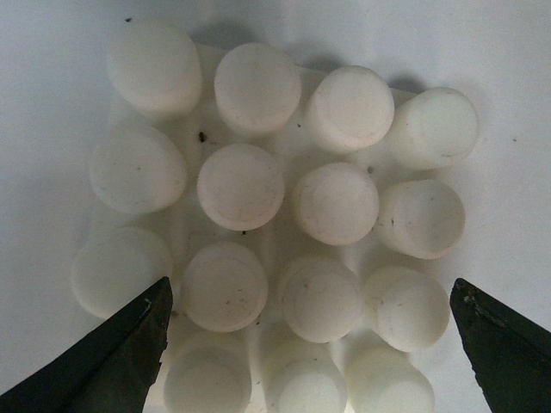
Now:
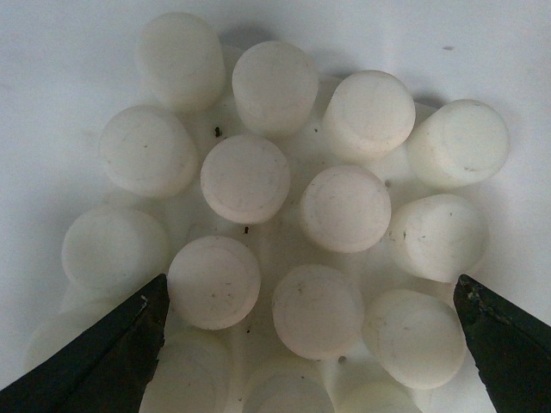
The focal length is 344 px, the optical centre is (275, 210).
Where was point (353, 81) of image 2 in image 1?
moved
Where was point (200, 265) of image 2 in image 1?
moved
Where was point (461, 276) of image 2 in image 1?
on the gripper
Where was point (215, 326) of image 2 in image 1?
moved
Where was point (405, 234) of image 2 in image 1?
moved
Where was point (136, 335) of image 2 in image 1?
on the gripper
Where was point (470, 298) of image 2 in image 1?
on the gripper
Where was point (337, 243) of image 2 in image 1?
moved
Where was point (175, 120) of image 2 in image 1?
moved
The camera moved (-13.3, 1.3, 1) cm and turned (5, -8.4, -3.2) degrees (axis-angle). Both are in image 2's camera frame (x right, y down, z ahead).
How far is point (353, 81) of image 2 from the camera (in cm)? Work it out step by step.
Same point in image 1: it moved, so can't triangulate
Depth by eye ≈ 9.8 cm
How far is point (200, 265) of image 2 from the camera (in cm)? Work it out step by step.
Same point in image 1: it moved, so can't triangulate
Depth by eye ≈ 9.1 cm
